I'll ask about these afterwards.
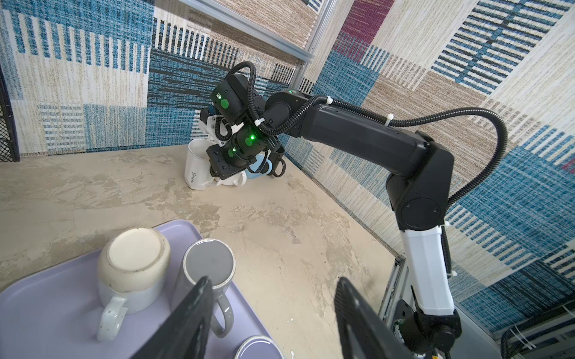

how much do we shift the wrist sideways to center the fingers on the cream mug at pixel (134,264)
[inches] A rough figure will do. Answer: left: 7in
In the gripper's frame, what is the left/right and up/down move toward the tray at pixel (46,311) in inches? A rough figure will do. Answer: left: 12in, down: 7in
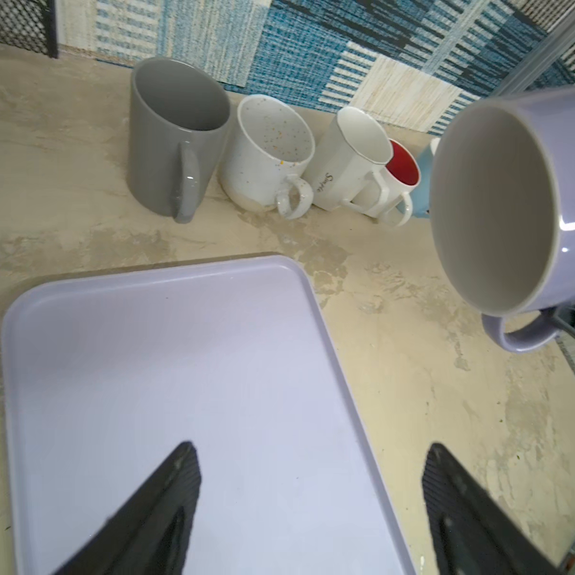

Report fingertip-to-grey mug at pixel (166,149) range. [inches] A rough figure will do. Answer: 10in
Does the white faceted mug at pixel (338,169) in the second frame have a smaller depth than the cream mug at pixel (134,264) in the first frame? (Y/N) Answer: N
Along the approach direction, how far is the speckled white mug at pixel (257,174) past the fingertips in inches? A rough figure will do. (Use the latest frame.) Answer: 11in
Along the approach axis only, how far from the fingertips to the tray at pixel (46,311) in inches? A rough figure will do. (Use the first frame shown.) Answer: 4in
